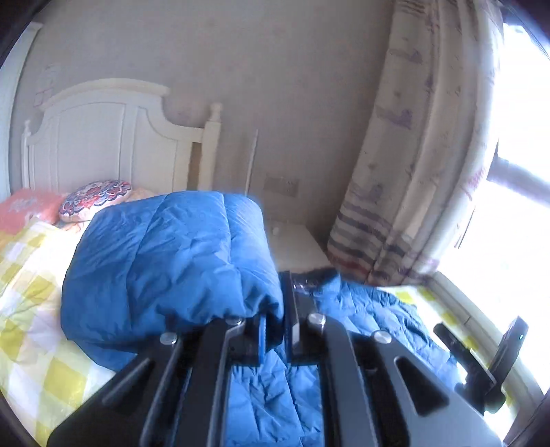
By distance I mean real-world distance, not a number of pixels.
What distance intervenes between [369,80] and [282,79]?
487 mm

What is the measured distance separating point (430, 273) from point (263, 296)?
0.64 metres

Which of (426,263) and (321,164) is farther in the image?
(321,164)

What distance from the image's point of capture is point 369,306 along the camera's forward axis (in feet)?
1.22

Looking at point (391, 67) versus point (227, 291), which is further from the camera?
point (391, 67)

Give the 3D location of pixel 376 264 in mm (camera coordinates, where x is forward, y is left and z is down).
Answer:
(750, -396, 147)

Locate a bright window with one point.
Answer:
[516, 172]

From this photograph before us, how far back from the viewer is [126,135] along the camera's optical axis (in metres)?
0.79

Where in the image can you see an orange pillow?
[24, 210]

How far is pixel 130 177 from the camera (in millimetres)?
870

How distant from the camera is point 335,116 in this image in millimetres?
948

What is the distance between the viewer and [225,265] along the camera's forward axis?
0.09 meters

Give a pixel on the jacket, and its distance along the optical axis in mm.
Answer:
[165, 261], 85 mm

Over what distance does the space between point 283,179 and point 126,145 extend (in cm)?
82.6

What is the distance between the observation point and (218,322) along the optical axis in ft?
0.23

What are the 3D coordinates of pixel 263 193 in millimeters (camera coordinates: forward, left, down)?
(1065, 53, -167)

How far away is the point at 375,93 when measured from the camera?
899 mm

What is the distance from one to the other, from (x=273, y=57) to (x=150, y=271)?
1094 millimetres

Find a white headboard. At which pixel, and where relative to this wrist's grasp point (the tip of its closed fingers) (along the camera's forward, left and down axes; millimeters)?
[110,138], offset (636, 824, -481)

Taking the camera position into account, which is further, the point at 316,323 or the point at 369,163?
the point at 369,163

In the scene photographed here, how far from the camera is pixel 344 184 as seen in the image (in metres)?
1.11

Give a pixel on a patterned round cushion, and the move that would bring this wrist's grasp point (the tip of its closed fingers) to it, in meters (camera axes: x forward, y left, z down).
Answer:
[96,199], offset (0.465, 0.674, -0.136)
